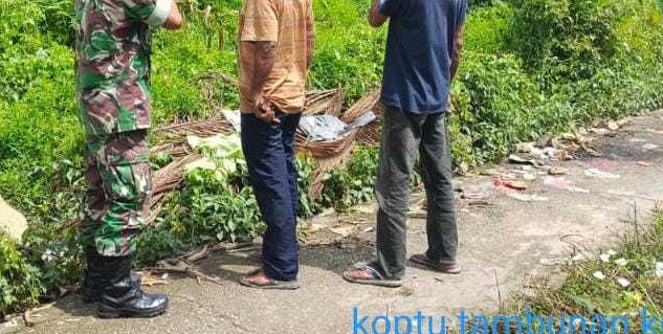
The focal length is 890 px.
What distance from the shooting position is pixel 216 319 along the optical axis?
423 centimetres

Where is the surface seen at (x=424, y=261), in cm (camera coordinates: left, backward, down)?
(-51, -510, 52)

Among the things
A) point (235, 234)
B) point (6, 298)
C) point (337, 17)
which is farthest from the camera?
point (337, 17)

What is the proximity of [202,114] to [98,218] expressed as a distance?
7.71ft

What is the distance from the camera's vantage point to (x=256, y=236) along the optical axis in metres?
5.38

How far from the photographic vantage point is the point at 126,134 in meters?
4.12

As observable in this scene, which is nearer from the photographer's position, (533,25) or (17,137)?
(17,137)

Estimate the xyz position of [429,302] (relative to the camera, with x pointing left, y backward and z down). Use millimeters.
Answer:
(-482, -4547, 668)

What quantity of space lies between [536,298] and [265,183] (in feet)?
4.73

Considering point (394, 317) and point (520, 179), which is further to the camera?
point (520, 179)

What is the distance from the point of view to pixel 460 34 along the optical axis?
4.85 metres

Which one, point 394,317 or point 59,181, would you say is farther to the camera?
point 59,181

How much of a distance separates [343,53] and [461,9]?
285 cm

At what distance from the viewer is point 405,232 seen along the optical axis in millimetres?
4817

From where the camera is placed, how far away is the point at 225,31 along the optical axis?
28.5 feet

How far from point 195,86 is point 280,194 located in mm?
2503

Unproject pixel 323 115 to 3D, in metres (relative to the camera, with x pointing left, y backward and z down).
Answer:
(0.06, -6.37, -0.37)

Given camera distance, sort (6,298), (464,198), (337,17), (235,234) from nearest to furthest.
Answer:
(6,298)
(235,234)
(464,198)
(337,17)

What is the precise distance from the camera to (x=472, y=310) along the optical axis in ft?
14.7

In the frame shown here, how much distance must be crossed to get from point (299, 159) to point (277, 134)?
4.51 feet

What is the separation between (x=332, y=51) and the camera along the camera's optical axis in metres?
7.33

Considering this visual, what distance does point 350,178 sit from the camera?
6.16 metres

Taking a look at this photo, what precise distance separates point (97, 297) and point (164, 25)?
1.40m
